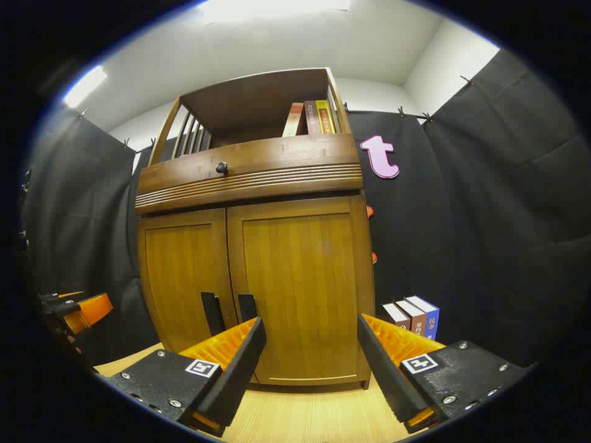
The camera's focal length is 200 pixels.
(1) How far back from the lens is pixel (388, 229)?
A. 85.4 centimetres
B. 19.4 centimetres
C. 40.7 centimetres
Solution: A
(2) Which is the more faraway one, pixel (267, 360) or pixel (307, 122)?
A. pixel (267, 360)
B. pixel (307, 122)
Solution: B
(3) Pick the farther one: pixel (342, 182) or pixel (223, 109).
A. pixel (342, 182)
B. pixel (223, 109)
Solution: B
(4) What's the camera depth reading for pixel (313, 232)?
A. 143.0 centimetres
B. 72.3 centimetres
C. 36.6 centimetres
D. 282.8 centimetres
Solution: C
